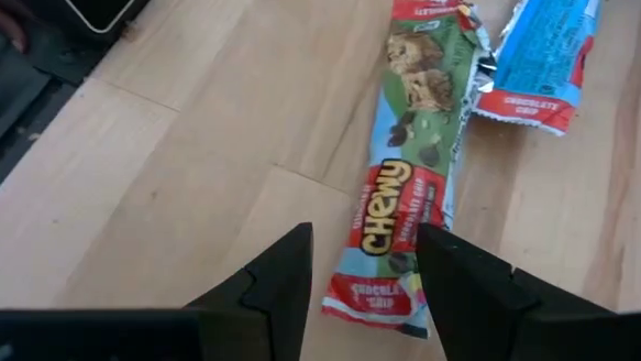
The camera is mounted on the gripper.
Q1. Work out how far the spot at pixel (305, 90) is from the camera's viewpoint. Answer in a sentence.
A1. It's roughly 14.0cm from the lens.

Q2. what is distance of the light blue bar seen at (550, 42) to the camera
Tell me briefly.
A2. Around 13.0cm.

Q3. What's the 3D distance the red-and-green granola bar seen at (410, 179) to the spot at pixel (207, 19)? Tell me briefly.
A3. Around 10.8cm.

